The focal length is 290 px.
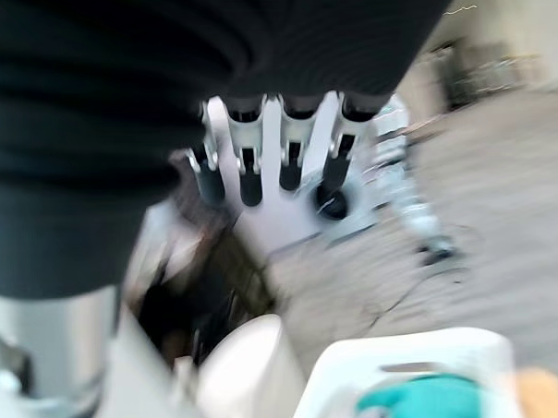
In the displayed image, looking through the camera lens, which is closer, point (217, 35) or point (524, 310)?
point (217, 35)

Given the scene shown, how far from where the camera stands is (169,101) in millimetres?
60

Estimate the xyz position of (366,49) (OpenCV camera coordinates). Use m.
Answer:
(0.021, -0.038, 0.074)

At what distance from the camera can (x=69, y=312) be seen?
0.195ft

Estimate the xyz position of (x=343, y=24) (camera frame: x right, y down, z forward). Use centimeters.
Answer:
(1.4, -4.0, 6.7)

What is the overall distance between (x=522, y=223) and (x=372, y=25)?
161.7 cm

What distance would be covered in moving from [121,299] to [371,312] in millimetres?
1343

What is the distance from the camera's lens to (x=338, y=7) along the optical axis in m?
0.06

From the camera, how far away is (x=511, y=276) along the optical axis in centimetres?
107.2

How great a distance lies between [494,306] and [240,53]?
4.031ft

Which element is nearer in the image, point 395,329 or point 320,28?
point 320,28

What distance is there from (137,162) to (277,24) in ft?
0.14

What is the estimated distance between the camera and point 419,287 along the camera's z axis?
4.146 feet

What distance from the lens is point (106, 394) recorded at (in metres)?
0.29

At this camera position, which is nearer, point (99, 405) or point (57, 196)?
point (57, 196)

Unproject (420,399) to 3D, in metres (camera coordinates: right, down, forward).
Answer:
(0.159, 0.214, 0.325)

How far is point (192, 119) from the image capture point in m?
0.07

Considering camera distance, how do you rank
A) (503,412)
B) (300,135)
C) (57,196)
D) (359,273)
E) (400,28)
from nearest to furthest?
(57,196) < (400,28) < (300,135) < (503,412) < (359,273)

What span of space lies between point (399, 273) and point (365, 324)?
353 mm

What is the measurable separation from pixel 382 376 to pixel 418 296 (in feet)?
3.16

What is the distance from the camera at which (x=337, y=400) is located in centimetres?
38.7

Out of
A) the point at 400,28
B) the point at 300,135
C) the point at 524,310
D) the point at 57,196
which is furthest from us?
the point at 524,310

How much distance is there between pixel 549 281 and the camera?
3.182 feet
